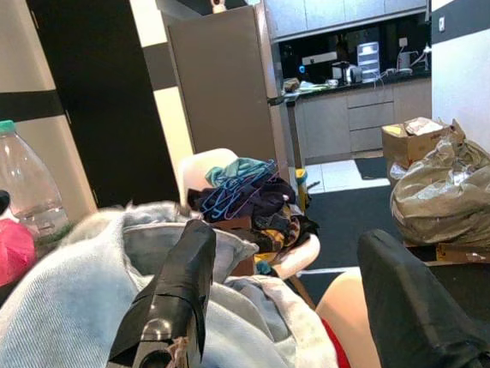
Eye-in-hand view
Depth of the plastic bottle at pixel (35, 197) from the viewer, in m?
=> 0.598
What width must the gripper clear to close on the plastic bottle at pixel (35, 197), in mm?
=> 75
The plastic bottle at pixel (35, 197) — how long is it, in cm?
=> 21.4
